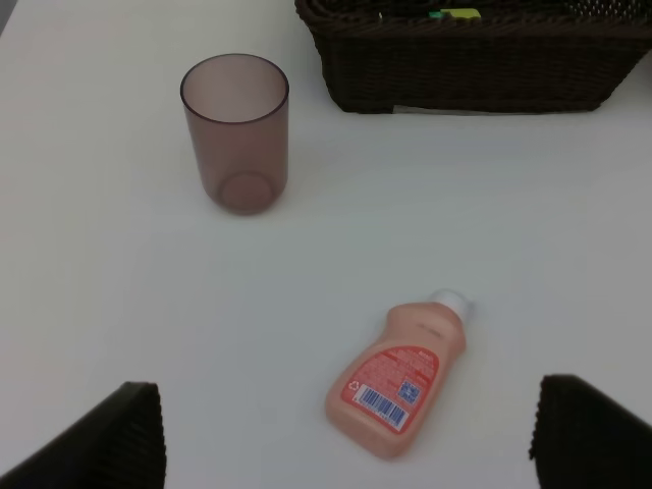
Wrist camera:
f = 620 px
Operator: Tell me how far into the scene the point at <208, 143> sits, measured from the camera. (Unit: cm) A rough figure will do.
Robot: approx. 40 cm
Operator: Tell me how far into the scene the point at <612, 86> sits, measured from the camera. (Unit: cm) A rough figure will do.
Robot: approx. 51 cm
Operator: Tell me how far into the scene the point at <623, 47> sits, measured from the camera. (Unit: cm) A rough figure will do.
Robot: approx. 47 cm
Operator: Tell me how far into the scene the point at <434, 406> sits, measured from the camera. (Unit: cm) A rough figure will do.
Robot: approx. 38 cm
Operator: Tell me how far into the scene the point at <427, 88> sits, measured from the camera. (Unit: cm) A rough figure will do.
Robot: approx. 50 cm
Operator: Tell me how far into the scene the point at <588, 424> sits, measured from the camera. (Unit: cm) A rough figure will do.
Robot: approx. 10 cm
